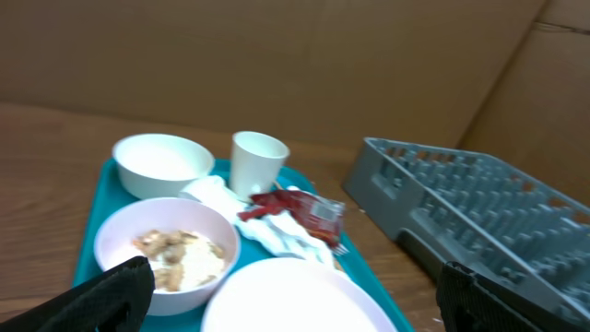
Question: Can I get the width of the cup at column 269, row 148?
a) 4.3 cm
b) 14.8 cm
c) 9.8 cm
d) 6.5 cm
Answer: d)

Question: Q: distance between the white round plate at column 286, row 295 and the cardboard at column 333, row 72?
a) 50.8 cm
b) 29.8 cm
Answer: a)

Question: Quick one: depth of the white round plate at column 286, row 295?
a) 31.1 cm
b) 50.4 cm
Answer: a)

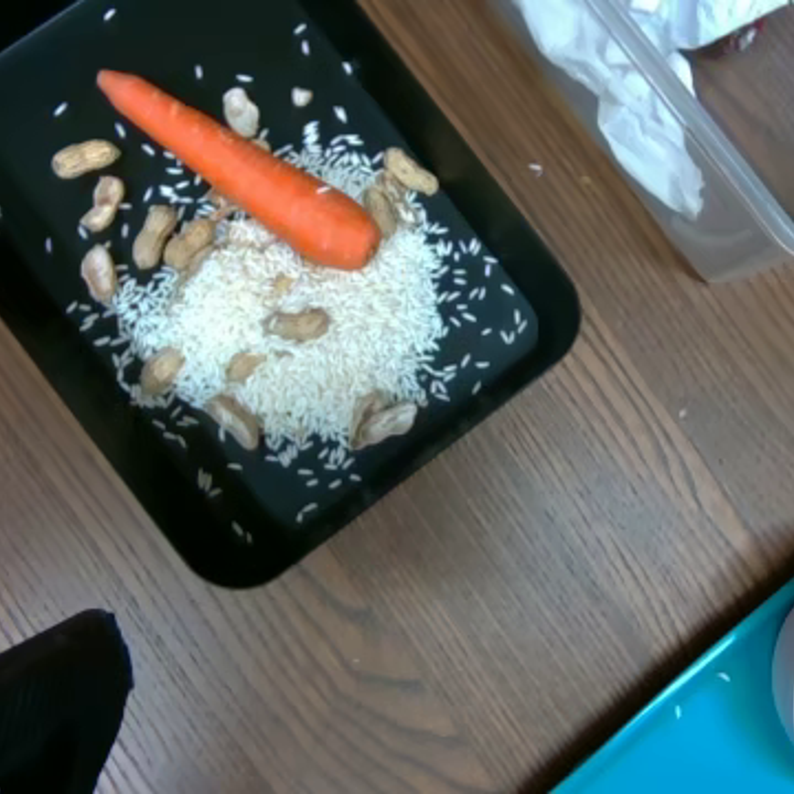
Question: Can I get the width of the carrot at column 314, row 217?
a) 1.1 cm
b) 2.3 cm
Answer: b)

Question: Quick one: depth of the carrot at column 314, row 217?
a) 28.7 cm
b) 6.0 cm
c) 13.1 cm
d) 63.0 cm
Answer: a)

